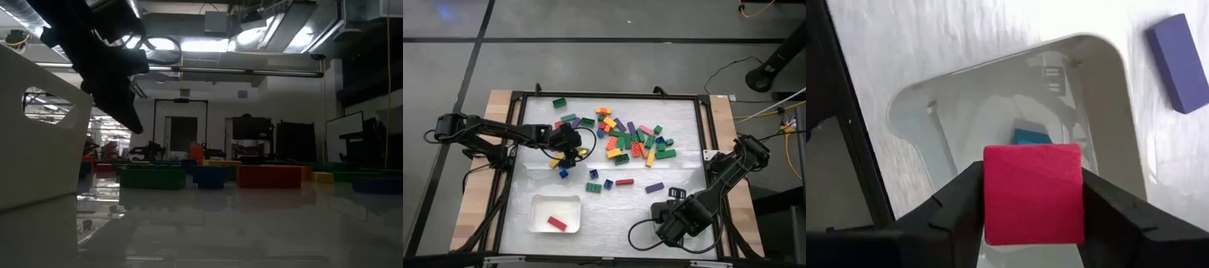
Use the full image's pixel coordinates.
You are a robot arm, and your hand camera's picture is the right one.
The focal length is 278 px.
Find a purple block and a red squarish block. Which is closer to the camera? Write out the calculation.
Purple block: pixel (1178, 62), depth ≈ 21.3 cm
Red squarish block: pixel (1033, 191), depth ≈ 8.5 cm
Comparison: 8.5 < 21.3
Answer: red squarish block
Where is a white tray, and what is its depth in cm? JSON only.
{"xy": [1103, 77], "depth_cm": 18.3}
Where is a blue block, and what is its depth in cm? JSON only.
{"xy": [1027, 134], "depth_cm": 23.7}
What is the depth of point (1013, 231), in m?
0.084
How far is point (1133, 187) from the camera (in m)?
0.182
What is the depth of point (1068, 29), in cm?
22.1
